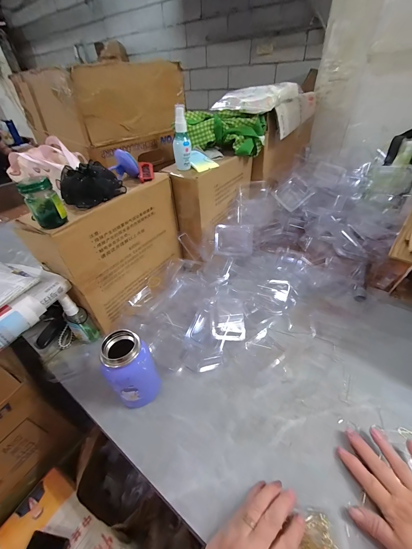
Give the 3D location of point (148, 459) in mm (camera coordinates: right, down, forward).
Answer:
(-87, 279, 356)

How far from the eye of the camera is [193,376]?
0.45 meters

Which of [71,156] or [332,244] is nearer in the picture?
[71,156]

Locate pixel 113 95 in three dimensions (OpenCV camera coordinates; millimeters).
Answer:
(-220, -427, 564)

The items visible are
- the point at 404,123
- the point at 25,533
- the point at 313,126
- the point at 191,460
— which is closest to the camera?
the point at 191,460

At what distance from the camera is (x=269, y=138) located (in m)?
0.66

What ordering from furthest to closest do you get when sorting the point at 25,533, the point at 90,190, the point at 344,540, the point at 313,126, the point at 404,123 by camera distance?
1. the point at 313,126
2. the point at 404,123
3. the point at 25,533
4. the point at 90,190
5. the point at 344,540

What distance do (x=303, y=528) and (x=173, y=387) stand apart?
25.5 centimetres

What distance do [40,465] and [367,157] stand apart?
1254mm

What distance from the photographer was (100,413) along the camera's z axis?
407 millimetres

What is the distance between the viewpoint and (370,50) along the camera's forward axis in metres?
0.69

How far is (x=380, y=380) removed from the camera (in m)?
0.43

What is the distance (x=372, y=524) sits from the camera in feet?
0.93

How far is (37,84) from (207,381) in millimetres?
907

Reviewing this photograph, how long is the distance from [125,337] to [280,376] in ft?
0.95

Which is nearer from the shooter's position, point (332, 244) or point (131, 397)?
point (131, 397)

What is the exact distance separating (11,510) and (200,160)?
0.92 m

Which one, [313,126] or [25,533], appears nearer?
[25,533]

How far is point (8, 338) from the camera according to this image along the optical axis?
1.167 ft

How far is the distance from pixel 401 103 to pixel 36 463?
55.15 inches

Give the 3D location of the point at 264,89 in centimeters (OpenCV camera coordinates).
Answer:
(14.3, -44.8, 57.4)

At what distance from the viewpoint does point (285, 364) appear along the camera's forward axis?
46.5cm

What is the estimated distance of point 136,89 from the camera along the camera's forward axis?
1.942 ft
